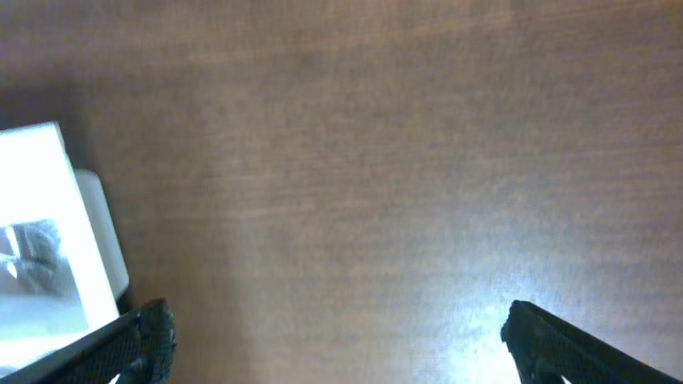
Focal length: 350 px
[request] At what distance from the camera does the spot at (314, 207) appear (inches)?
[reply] That's 8.6 in.
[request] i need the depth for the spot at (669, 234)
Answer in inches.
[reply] I'd estimate 7.9 in.
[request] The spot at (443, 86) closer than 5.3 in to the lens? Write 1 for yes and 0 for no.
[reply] 0
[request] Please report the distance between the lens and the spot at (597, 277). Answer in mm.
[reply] 210 mm.
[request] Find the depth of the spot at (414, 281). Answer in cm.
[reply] Its depth is about 22.1 cm.
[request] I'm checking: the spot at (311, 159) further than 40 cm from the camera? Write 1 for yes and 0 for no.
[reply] 0
